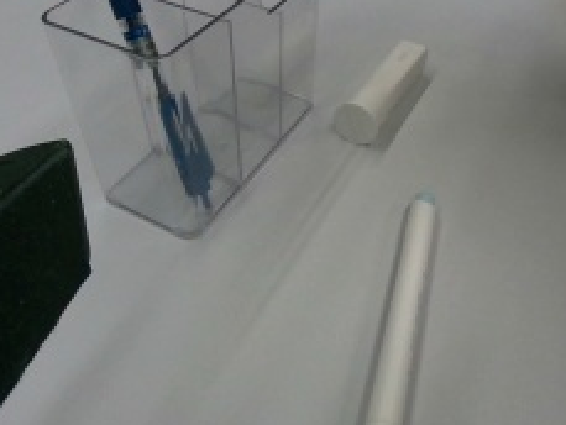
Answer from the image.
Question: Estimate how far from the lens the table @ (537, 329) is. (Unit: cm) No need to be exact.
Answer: Its depth is about 23 cm.

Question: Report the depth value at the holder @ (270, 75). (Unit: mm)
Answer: 262 mm.

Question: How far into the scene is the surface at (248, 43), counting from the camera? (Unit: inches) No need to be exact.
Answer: I'd estimate 9 in.

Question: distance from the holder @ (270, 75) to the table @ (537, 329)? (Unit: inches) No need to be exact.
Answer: ~7 in

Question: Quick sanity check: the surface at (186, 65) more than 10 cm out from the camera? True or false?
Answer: True

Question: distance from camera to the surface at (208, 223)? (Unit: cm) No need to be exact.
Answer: Close to 27 cm.

